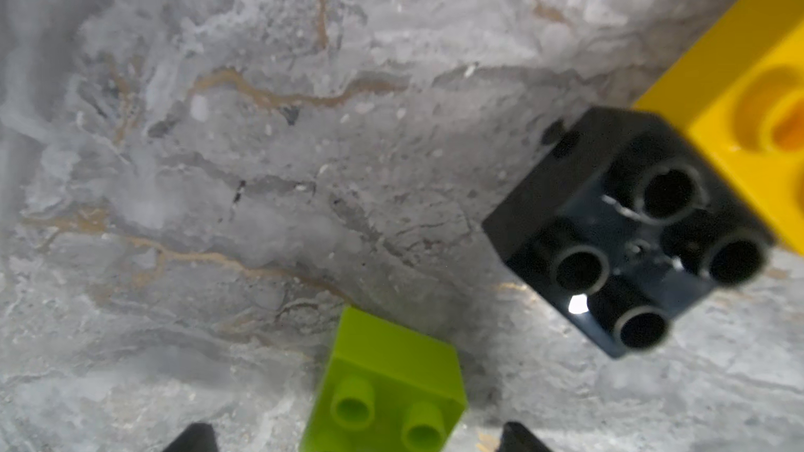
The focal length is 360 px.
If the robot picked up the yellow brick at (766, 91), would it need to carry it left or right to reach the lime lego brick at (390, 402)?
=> Left.
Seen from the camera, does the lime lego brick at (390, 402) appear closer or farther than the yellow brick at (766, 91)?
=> Farther.
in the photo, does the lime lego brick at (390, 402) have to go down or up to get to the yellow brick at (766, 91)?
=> Up.
